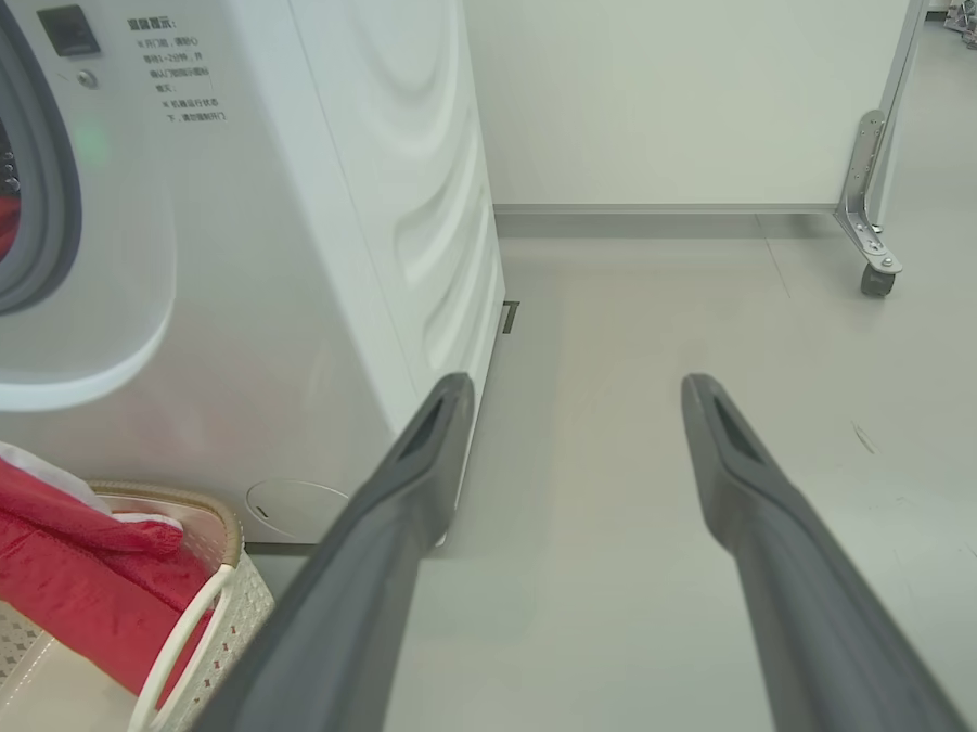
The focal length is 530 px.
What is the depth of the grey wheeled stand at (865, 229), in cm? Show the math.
Real span ≈ 25.6 cm
Endpoints: (857, 134), (872, 295)
Span in the image = √((872 − 857)² + (295 − 134)²) = 162 px
Depth = focal length × real span ÷ span in the image = 530 × 25.6 ÷ 162 = 83.8 cm
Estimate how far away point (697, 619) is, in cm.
47.9
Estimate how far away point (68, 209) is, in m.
0.306
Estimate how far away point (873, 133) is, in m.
0.809
